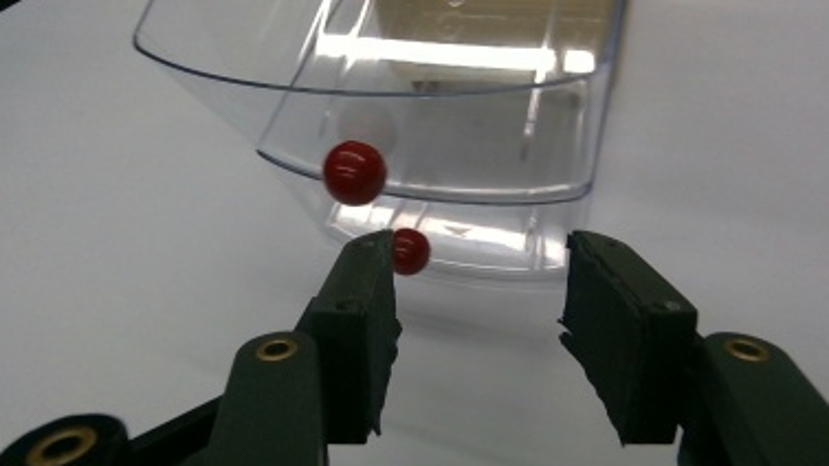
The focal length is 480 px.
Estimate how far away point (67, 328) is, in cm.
21.6
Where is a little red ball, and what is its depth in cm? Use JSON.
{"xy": [355, 165], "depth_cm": 12.5}
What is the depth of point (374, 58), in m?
0.327
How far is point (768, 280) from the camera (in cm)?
18.5
